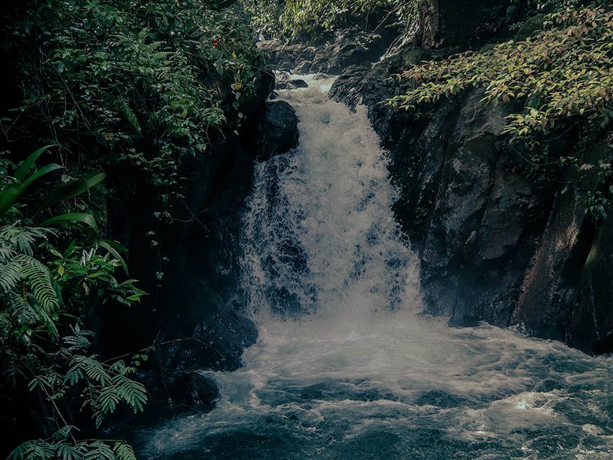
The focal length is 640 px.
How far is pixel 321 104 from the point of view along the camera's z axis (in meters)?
15.0

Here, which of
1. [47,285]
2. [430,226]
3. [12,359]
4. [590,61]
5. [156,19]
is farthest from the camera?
[430,226]

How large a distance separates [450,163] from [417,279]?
2274mm

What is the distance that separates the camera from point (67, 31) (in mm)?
5043

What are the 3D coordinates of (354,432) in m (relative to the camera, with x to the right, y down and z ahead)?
(0.57, 2.34, 7.63)

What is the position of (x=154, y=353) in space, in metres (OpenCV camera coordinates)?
(-2.29, 1.84, 9.74)

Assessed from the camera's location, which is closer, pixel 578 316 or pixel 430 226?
pixel 578 316

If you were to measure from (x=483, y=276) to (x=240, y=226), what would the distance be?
15.6 ft

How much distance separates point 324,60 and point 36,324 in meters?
21.0

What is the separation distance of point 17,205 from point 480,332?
8521 millimetres

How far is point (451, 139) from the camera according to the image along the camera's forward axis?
11.6 metres

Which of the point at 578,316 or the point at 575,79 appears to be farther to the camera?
the point at 578,316

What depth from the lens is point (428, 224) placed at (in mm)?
11954

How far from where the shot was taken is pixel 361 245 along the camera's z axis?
497 inches

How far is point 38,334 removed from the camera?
373 cm

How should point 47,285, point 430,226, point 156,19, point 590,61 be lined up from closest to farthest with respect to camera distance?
1. point 47,285
2. point 156,19
3. point 590,61
4. point 430,226

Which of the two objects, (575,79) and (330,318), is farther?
(330,318)

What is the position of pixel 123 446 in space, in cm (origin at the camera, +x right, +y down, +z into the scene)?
(-85, 99, 303)

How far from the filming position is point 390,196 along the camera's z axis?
12.9 metres

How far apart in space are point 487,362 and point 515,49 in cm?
442

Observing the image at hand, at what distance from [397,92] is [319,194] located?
2702 mm

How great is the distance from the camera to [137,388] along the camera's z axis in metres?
3.38

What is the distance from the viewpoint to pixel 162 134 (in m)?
6.73
